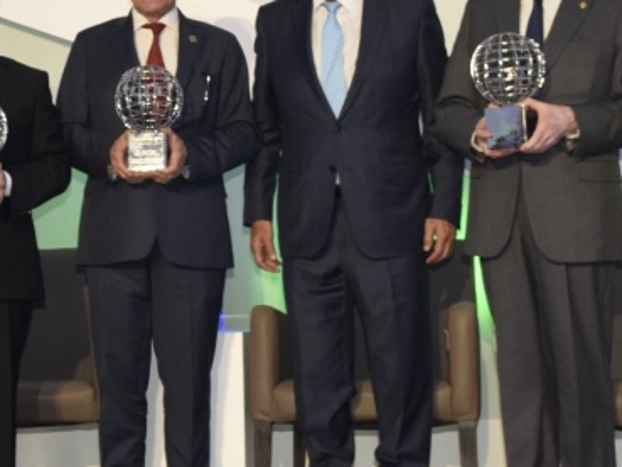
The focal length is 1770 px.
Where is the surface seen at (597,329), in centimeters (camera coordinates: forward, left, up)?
(455, -71, -24)

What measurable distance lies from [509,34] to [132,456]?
1.53 metres

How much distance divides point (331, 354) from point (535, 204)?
2.28 feet

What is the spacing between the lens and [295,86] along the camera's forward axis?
189 inches

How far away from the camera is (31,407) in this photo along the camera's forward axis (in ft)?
17.2

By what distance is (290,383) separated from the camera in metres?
5.30

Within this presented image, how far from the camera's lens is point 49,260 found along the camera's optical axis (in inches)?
234

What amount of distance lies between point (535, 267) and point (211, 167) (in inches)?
34.5

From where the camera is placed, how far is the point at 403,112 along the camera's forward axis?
4.78 metres

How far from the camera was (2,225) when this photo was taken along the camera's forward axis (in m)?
4.67

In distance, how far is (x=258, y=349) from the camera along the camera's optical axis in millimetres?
5290

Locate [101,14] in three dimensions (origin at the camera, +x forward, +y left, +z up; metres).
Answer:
(6.06, 0.72, 0.75)

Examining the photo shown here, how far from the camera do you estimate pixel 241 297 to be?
617 centimetres

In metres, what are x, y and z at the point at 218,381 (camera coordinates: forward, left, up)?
(5.31, 0.28, -0.44)

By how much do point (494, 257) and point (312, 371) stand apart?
586 millimetres

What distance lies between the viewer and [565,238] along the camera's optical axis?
4518 mm

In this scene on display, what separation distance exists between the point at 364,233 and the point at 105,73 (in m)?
0.86

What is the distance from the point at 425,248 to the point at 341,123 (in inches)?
15.9
